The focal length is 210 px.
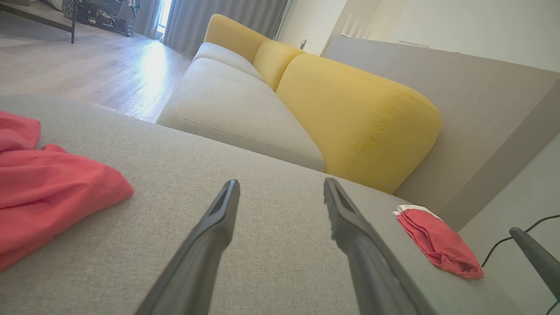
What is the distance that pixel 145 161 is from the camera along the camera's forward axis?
293mm

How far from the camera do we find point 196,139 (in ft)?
1.395

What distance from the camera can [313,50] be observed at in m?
1.959

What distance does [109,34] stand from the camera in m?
2.210

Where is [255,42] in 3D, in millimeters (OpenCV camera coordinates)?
(-297, -1496, 2543)

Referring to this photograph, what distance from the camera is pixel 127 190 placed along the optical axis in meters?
0.223

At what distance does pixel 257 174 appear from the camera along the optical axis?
389mm

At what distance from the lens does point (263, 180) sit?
0.379 m

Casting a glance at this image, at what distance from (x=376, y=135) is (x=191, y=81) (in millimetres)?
710

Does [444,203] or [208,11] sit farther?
[208,11]

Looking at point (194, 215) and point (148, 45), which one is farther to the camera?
point (148, 45)

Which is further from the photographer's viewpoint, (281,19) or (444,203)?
(281,19)

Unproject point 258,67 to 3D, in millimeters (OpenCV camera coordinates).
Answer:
(-226, -1062, 2269)

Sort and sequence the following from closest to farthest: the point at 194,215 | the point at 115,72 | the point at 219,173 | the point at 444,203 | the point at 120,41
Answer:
1. the point at 194,215
2. the point at 219,173
3. the point at 444,203
4. the point at 115,72
5. the point at 120,41

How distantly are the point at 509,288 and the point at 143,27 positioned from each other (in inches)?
165.38

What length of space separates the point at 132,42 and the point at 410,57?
2.841 meters

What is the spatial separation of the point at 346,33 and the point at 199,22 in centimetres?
236.6

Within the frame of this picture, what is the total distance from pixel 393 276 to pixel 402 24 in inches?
75.32

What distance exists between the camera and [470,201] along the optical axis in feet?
2.507

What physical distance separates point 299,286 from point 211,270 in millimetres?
197

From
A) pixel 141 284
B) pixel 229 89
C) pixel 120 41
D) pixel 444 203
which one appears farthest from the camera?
pixel 120 41

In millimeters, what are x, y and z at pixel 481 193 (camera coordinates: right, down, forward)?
(732, 95, 749)

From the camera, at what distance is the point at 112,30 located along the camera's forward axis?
2382mm
